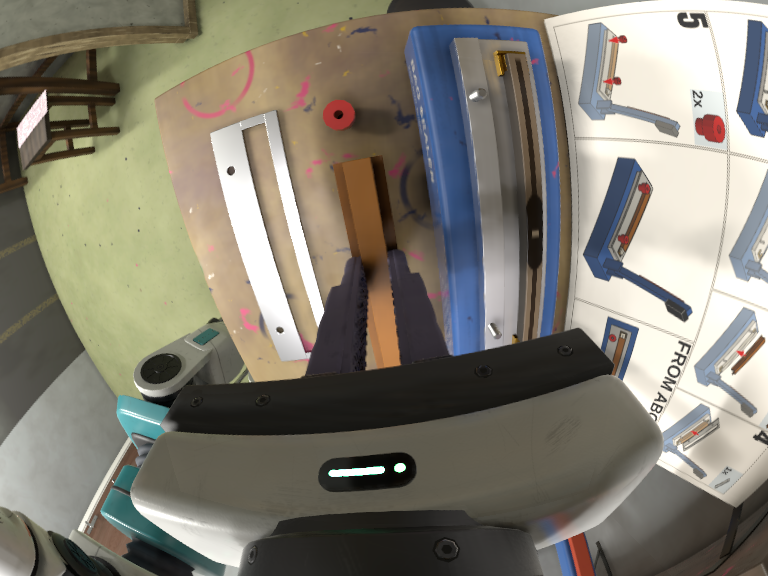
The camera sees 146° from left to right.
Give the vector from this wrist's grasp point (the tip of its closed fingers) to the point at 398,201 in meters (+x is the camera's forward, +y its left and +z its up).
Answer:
(0.020, -0.016, 0.055)

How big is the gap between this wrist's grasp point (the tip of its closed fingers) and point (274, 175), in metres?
0.112

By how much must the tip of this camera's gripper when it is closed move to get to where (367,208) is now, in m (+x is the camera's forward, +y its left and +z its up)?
(-0.028, 0.006, 0.036)

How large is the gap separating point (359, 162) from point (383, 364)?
6.30 inches

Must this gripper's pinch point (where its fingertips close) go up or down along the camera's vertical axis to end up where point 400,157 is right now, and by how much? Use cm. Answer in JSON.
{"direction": "up", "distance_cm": 8.6}

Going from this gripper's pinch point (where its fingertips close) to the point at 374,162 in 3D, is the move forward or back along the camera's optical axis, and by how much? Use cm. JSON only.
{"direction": "back", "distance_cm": 2.9}

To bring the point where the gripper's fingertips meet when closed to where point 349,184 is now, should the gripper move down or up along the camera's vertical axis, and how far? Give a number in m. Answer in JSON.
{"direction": "up", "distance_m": 0.049}

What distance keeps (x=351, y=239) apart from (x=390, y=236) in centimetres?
2.6

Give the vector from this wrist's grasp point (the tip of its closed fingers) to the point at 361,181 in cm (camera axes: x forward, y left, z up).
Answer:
(-3.6, 0.9, 5.1)

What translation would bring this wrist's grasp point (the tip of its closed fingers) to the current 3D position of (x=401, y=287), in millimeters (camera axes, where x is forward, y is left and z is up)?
(-62, -13, -13)

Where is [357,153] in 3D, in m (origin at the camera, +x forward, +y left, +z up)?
(0.211, 0.020, 0.101)

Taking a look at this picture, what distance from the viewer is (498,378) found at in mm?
67

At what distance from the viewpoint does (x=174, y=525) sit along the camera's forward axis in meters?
0.041

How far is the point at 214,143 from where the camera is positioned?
7.72 inches

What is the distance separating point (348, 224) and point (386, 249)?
0.101ft

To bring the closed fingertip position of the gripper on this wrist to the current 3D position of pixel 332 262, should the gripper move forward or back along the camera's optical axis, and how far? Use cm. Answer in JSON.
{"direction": "forward", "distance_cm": 4.0}

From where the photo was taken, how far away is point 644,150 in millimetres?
145

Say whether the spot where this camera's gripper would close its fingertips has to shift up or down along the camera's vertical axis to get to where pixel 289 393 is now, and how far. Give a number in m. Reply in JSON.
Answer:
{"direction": "down", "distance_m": 0.041}

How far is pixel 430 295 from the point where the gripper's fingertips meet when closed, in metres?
0.074

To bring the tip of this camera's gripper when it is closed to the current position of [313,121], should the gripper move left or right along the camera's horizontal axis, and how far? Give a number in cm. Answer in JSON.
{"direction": "left", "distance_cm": 4.9}
